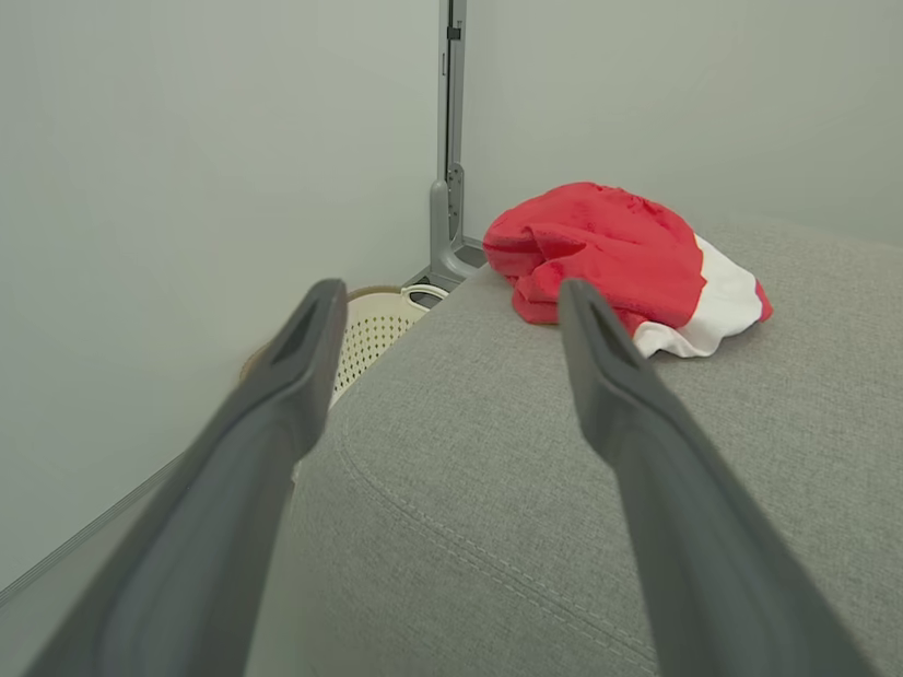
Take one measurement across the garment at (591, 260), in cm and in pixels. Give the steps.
Physical size ≈ 20.2 cm
Edges: (488, 231), (772, 311)
Size in pixels = √((772 - 488)² + (311 - 231)²) = 295 px
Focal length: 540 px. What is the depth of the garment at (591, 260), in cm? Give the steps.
Depth = focal length × physical size / size in pixels = 540 × 20.2 / 295 = 37.0 cm
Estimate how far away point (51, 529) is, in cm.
51.1
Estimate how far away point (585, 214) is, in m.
0.444
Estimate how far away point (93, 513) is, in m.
0.546
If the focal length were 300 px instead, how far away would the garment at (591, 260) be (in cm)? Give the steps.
Depth = focal length × physical size / size in pixels = 300 × 20.2 / 295 = 20.5 cm
